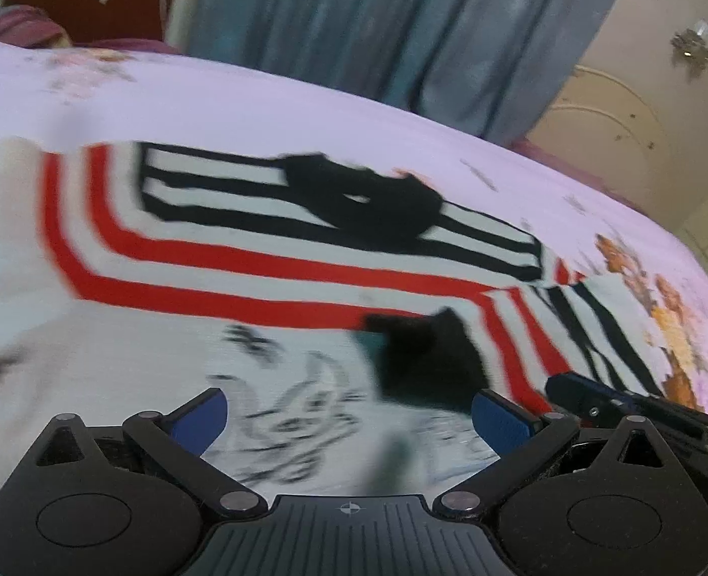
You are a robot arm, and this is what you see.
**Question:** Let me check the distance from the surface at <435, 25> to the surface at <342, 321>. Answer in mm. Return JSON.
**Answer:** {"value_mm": 1379}

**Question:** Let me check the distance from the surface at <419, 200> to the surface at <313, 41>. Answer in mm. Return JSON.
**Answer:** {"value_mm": 1225}

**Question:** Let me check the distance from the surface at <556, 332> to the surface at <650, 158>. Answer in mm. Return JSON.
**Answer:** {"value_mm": 2160}

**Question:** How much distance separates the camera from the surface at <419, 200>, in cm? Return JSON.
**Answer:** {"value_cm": 33.5}

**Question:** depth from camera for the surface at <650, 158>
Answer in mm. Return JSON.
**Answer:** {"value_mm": 1573}

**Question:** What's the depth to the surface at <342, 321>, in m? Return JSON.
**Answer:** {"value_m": 0.219}

